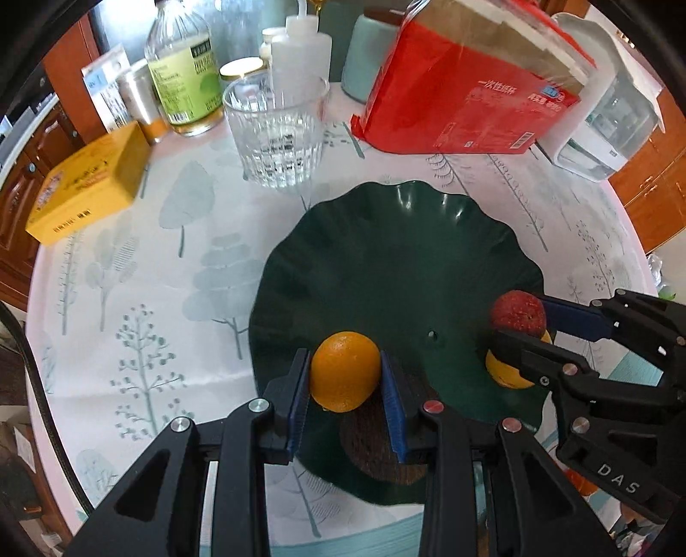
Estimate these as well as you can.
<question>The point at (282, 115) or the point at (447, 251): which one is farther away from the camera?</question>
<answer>The point at (447, 251)</answer>
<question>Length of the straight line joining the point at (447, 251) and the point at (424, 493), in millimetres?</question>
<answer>186 mm</answer>
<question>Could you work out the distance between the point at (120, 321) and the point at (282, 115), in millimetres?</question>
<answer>206 mm</answer>
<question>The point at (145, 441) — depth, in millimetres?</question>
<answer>135 mm</answer>
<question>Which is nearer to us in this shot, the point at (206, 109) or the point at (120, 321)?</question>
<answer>The point at (120, 321)</answer>
